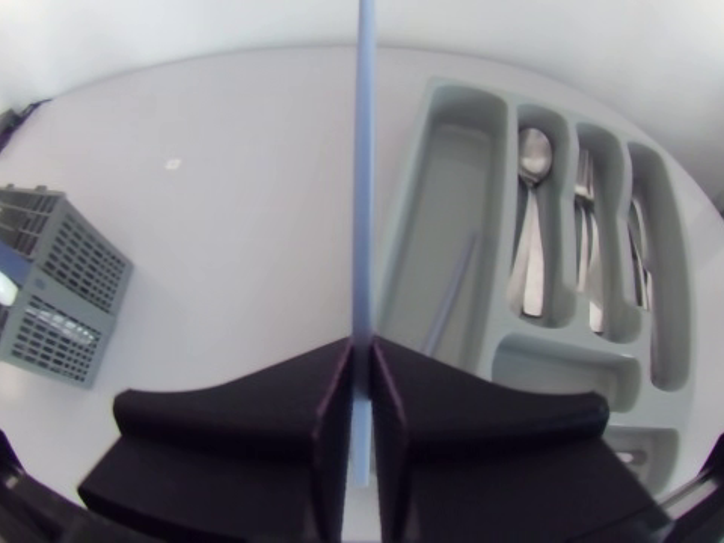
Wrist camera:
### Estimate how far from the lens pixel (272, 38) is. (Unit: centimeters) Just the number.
45.7

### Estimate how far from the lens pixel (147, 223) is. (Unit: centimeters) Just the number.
31.9

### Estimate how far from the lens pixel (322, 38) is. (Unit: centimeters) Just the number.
45.3

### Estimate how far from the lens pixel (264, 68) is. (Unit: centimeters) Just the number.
43.3

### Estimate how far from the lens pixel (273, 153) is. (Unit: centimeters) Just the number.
34.6

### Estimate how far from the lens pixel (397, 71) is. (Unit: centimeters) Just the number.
40.4

